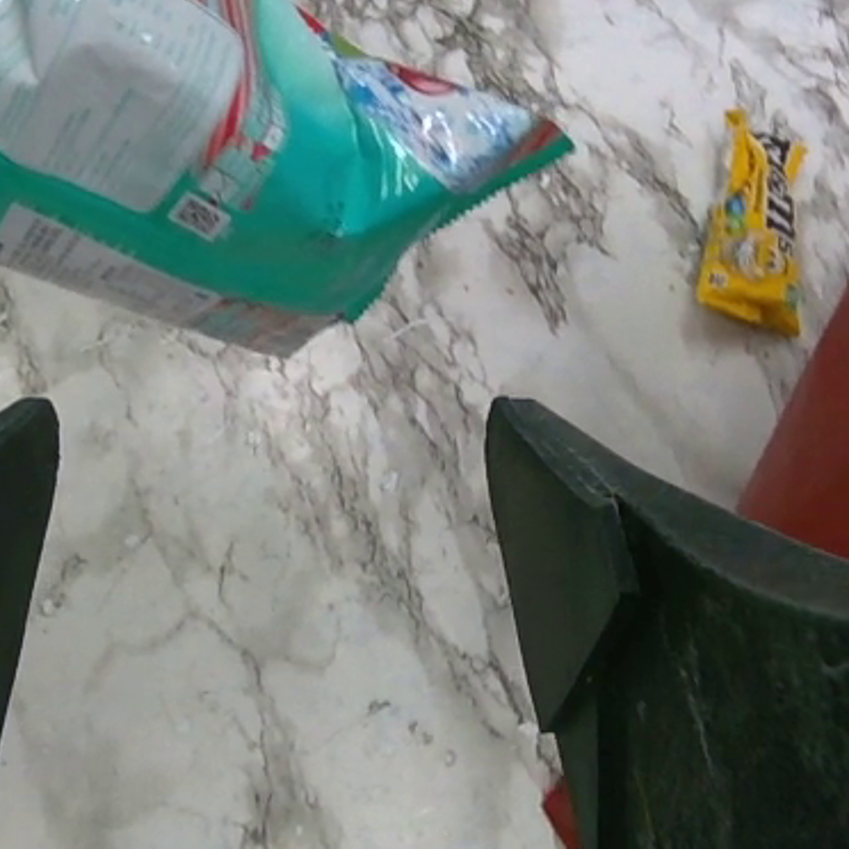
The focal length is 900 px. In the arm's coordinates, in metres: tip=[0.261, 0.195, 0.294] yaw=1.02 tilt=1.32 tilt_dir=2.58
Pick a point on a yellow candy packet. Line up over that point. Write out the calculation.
Yellow candy packet: at (752, 265)
Going straight down, the gripper lands at: (264, 613)
Error right in the image ≈ 0.242 m
Error up in the image ≈ 0.158 m
Image right, in the arm's axes = (cos(yaw), sin(yaw)) = (cos(1.02), sin(1.02)) = (0.523, 0.852)
Image up, in the arm's axes = (-sin(yaw), cos(yaw)) = (-0.852, 0.523)
Move = error right × image right + error up × image up = 0.242 × (0.523, 0.852) + 0.158 × (-0.852, 0.523) = (-0.008, 0.289) m
New position = tip + move = (0.261, 0.195) + (-0.008, 0.289) = (0.253, 0.484) m
Length of the move = √((-0.008)² + 0.289²) = 0.289 m
Lined up before moving (within 0.02 m)? 0.289 ≥ 0.02, so no
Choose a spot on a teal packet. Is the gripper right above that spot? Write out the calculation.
Teal packet: at (83, 106)
Going straight down, the gripper lands at: (264, 613)
Error right in the image ≈ -0.040 m
Error up in the image ≈ 0.071 m
Image right, in the arm's axes = (cos(yaw), sin(yaw)) = (cos(1.02), sin(1.02)) = (0.523, 0.852)
Image up, in the arm's axes = (-sin(yaw), cos(yaw)) = (-0.852, 0.523)
Move = error right × image right + error up × image up = -0.040 × (0.523, 0.852) + 0.071 × (-0.852, 0.523) = (-0.081, 0.003) m
New position = tip + move = (0.261, 0.195) + (-0.081, 0.003) = (0.180, 0.198) m
Length of the move = √((-0.081)² + 0.003²) = 0.081 m
Lined up (within 0.02 m)? 0.081 ≥ 0.02, so no
